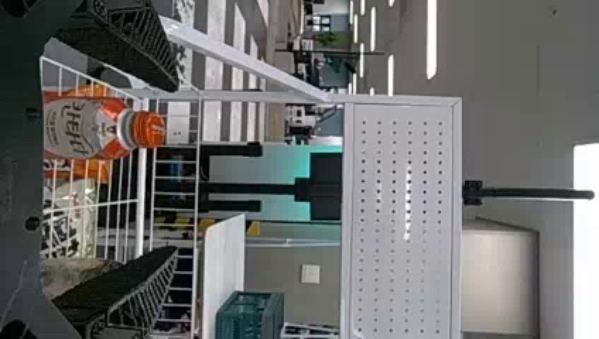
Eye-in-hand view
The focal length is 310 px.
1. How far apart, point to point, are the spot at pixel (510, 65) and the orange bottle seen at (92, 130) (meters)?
2.9
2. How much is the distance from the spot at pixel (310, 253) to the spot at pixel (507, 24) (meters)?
2.4
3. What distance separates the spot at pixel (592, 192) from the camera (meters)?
1.3
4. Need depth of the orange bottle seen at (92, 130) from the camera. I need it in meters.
0.3
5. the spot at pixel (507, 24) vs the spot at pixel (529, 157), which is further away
spot at pixel (507, 24)
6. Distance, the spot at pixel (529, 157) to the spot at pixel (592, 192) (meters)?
0.9
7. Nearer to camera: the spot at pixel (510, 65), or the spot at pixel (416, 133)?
spot at pixel (416, 133)
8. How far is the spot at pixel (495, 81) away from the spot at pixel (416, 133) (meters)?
2.6
